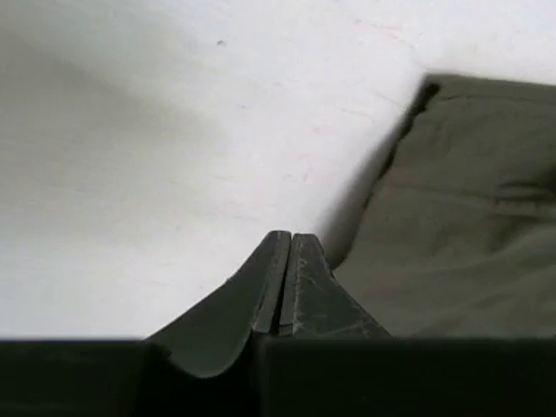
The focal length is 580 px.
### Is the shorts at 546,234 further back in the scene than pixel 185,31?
Yes

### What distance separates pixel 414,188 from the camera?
26.2 cm

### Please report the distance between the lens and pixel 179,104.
20.1 cm

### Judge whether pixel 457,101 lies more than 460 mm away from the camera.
No

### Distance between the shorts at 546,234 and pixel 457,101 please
11.3 cm

